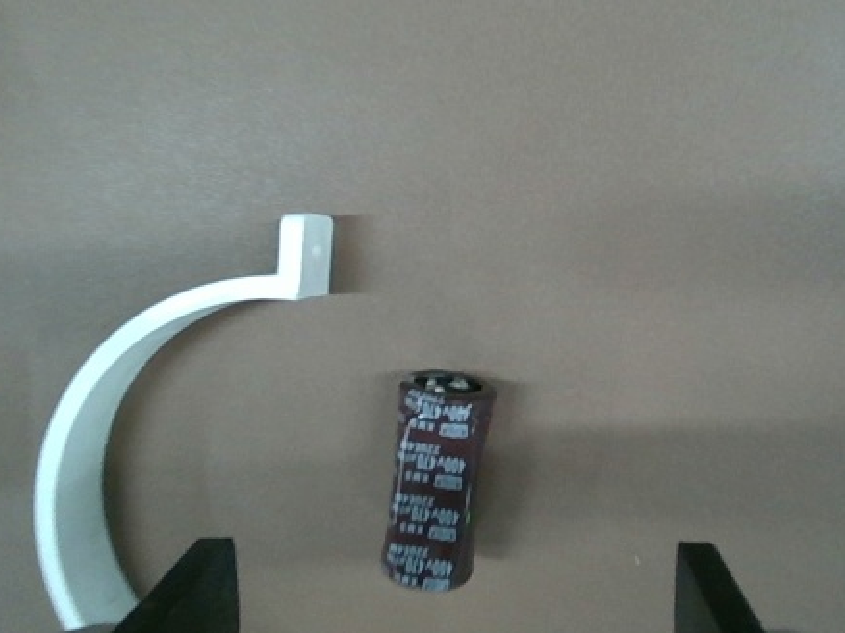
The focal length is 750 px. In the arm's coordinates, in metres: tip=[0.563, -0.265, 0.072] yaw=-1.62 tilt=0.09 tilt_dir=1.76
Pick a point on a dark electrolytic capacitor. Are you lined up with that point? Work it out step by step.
Dark electrolytic capacitor: at (439, 480)
Where the gripper would land: (492, 464)
Offset right in the image ≈ -0.012 m
Offset up in the image ≈ 0.004 m
Image right, in the arm's axes = (cos(yaw), sin(yaw)) = (cos(-1.62), sin(-1.62)) = (-0.049, -0.999)
Image up, in the arm's axes = (-sin(yaw), cos(yaw)) = (0.999, -0.049)
Move = offset right × image right + offset up × image up = -0.012 × (-0.049, -0.999) + 0.004 × (0.999, -0.049) = (0.005, 0.012) m
Target = tip + move = (0.563, -0.265) + (0.005, 0.012) = (0.568, -0.253) m
Length of the move = √(0.005² + 0.012²) = 0.013 m
Lined up (within 0.02 m)? 0.013 < 0.02, so yes
